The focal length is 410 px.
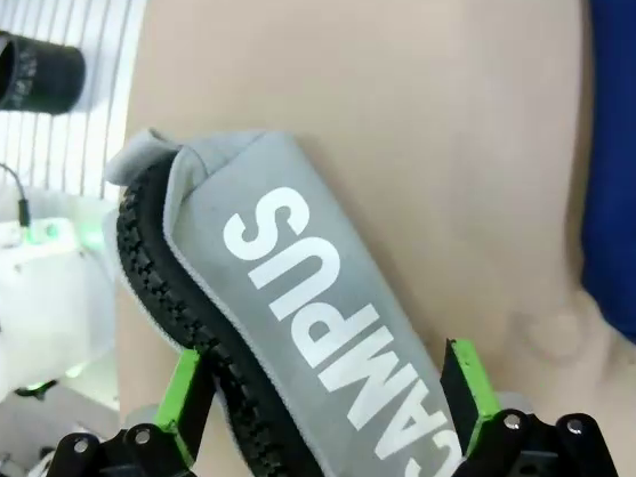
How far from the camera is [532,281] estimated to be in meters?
0.173

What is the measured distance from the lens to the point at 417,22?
0.168m

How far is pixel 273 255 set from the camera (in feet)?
0.524

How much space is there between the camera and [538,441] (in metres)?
0.085

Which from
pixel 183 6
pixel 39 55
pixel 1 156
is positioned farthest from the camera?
pixel 1 156

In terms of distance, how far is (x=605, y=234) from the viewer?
134 millimetres

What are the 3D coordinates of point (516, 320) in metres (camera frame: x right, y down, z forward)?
(0.093, 0.037, 0.177)

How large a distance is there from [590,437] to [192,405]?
0.108 metres

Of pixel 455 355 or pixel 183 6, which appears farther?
pixel 183 6

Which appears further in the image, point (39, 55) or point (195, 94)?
point (39, 55)

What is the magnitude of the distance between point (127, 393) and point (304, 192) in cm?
18.1

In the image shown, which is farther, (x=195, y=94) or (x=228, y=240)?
(x=195, y=94)

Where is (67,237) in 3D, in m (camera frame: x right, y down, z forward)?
(-0.251, -0.002, 0.368)

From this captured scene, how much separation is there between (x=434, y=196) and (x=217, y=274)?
9.8 cm

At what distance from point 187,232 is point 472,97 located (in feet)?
0.432

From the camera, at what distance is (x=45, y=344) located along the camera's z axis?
0.308m

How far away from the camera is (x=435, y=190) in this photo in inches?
7.01

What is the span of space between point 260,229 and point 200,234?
2.3 cm

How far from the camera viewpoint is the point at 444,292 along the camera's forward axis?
7.23 inches

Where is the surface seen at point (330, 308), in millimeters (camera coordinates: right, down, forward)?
(5, 27, 162)

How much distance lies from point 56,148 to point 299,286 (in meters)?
0.365

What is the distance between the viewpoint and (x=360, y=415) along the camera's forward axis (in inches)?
6.15

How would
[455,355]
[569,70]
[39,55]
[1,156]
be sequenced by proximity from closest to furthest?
[455,355] → [569,70] → [39,55] → [1,156]
